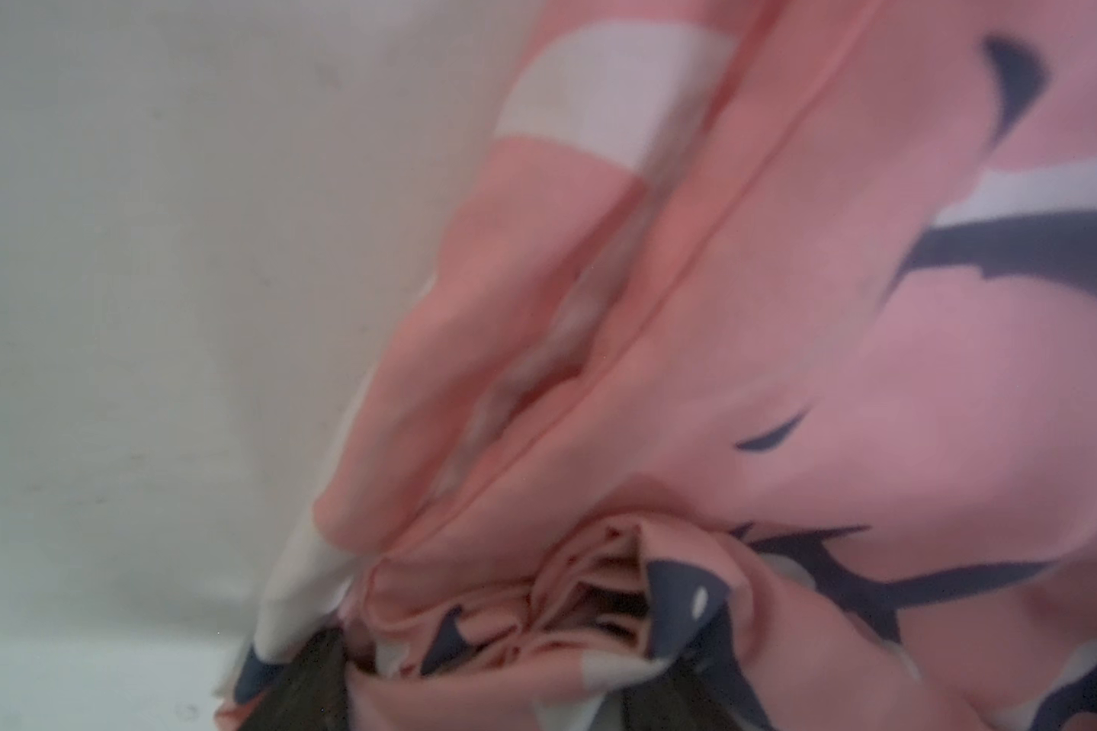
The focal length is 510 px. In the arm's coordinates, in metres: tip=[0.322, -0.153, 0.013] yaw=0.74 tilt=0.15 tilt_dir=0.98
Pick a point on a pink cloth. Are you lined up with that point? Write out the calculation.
Pink cloth: pixel (794, 409)
Where the gripper would land: (491, 650)
Offset right in the image ≈ 0.045 m
Offset up in the image ≈ 0.047 m
Image right, in the arm's axes = (cos(yaw), sin(yaw)) = (cos(0.74), sin(0.74)) = (0.738, 0.674)
Image up, in the arm's axes = (-sin(yaw), cos(yaw)) = (-0.674, 0.738)
Move = offset right · image right + offset up · image up = 0.045 · (0.738, 0.674) + 0.047 · (-0.674, 0.738) = (0.002, 0.065) m
Target = tip + move = (0.322, -0.153) + (0.002, 0.065) = (0.324, -0.088) m
Length of the move = √(0.002² + 0.065²) = 0.065 m
Lined up (within 0.02 m)? 0.065 ≥ 0.02, so no
